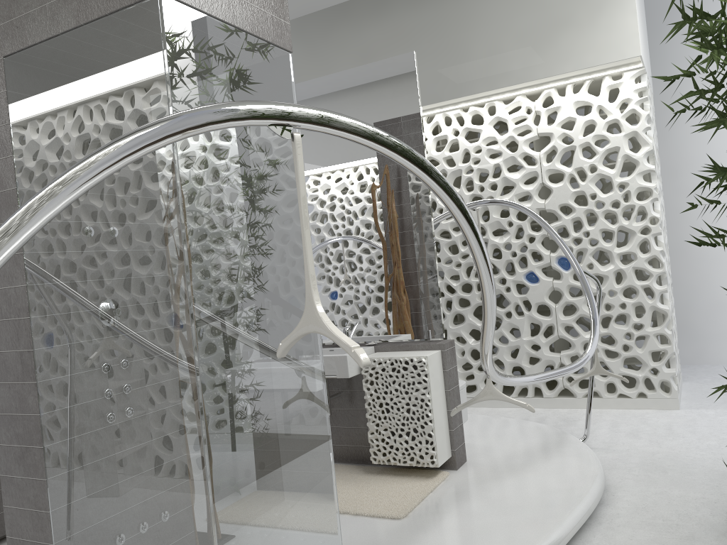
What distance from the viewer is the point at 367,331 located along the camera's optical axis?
459 cm

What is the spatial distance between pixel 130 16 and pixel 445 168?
15.4 ft

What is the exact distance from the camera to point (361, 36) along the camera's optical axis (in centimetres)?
655

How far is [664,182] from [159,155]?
7066mm

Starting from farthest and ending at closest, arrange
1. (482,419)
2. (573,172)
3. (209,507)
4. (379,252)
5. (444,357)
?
1. (573,172)
2. (482,419)
3. (379,252)
4. (444,357)
5. (209,507)

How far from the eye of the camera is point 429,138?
6677mm

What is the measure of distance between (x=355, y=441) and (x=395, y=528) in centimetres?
121

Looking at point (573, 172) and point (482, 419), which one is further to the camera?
point (573, 172)

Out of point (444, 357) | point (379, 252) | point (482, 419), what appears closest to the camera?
point (444, 357)

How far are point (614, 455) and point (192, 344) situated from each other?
3.61 meters

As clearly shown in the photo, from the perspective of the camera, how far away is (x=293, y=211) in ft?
9.02

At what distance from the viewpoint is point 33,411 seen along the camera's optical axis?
102 inches

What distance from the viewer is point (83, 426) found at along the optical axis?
2.45m

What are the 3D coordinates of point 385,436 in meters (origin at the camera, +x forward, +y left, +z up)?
(4.13, -0.14, -1.07)

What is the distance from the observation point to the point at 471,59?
6.01 meters

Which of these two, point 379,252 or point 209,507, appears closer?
point 209,507

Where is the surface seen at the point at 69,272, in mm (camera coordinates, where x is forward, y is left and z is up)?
(2445, 1143, 1)

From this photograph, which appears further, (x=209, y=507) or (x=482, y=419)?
(x=482, y=419)

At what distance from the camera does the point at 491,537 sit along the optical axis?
123 inches

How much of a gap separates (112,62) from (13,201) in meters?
0.77

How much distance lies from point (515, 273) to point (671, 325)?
58.6 inches

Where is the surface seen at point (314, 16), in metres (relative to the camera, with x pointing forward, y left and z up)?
(6.80, 0.53, 2.76)

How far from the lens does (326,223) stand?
4705 millimetres
